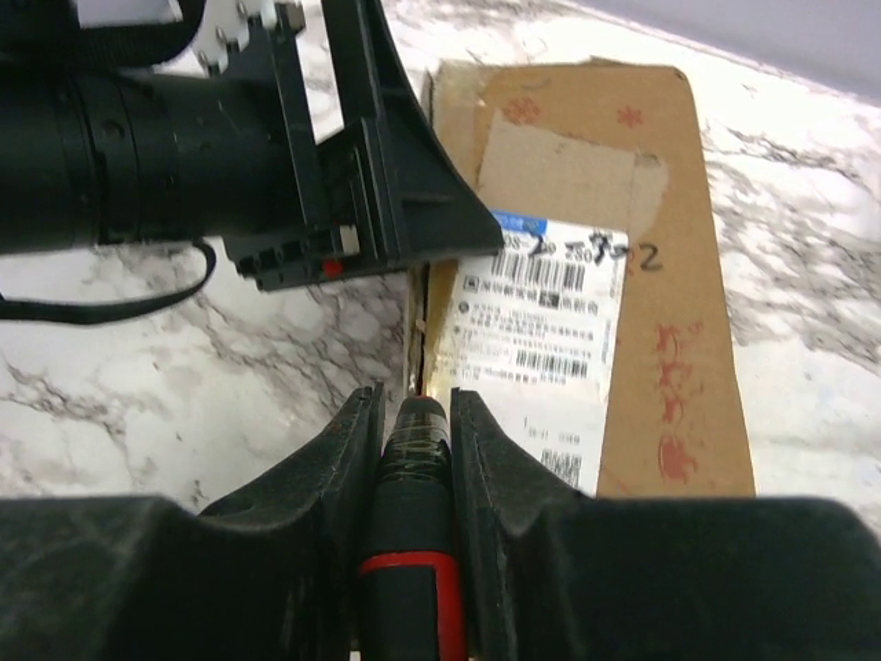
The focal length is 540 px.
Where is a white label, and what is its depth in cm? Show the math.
Position in the image: (537, 310)
Edge pixels: (439, 337), (611, 362)
Span in pixels = √((611 − 439)² + (362 − 337)²) = 174 px
Actual span ≈ 7.5 cm
Distance = focal length × actual span / span in pixels = 540 × 7.5 / 174 = 23.3 cm
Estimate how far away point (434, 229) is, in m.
0.22
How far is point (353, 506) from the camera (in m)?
0.09
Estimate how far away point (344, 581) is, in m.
0.09
